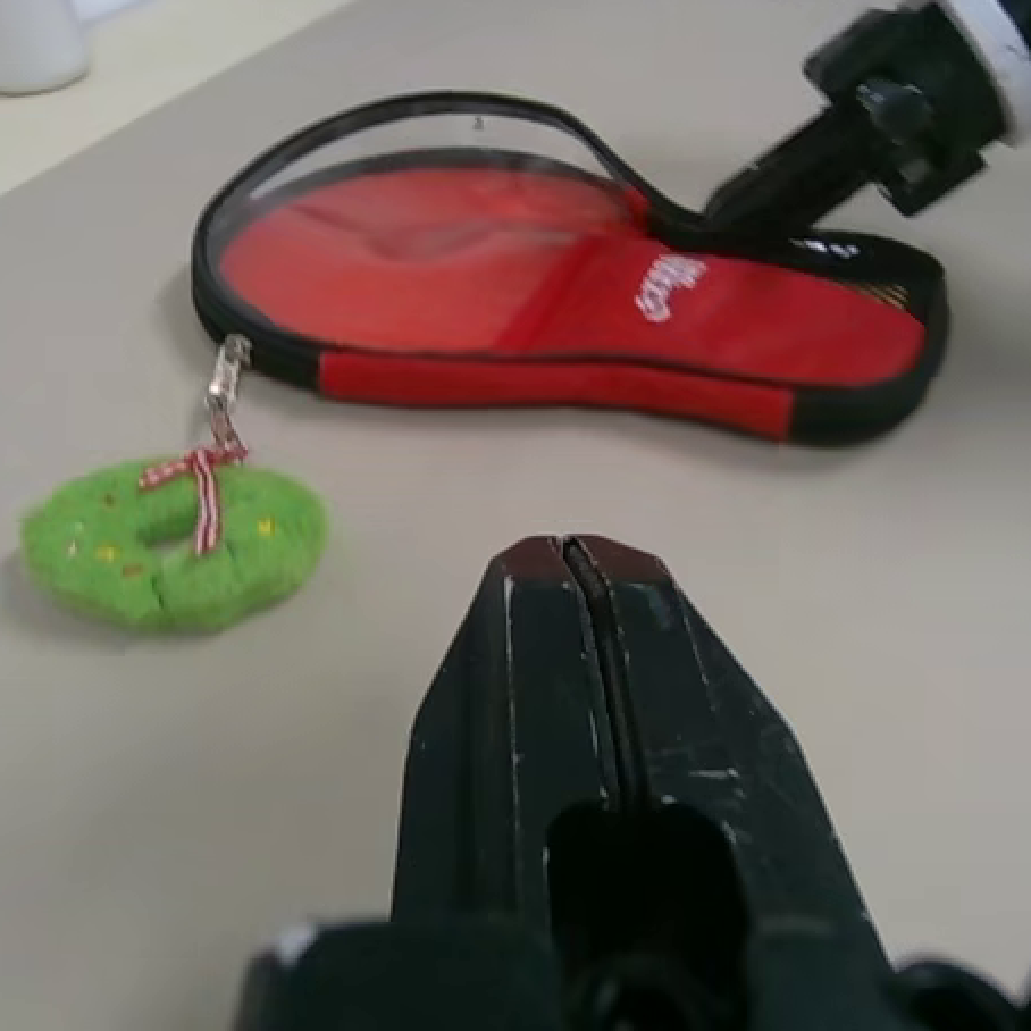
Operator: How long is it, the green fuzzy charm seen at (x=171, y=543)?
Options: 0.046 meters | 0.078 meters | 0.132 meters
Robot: 0.078 meters
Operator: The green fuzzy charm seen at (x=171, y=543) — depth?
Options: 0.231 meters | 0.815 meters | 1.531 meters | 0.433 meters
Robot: 0.231 meters
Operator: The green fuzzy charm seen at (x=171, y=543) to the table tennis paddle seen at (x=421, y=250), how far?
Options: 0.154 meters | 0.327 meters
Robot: 0.154 meters
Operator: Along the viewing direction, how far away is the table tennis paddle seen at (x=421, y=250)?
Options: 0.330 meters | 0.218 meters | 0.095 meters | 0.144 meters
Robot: 0.330 meters
